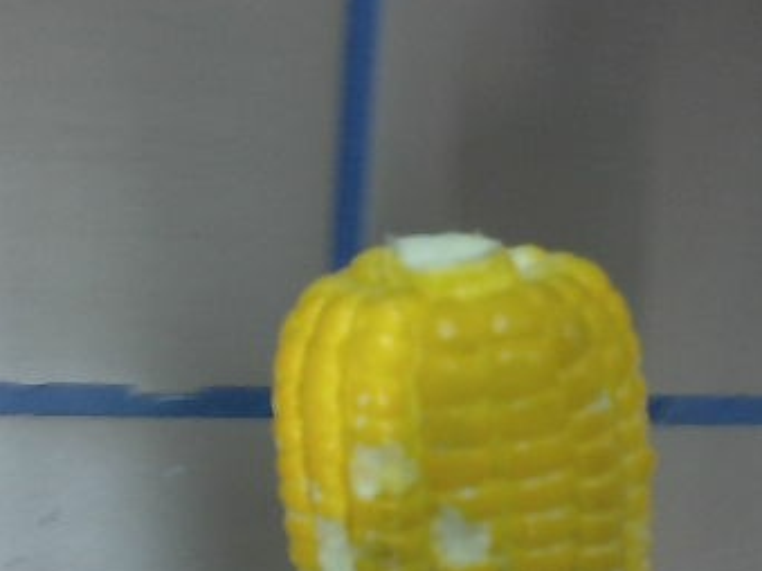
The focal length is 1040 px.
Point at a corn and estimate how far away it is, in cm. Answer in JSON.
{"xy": [461, 417], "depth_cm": 11.5}
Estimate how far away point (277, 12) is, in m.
0.293
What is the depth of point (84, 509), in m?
0.314
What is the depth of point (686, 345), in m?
0.327
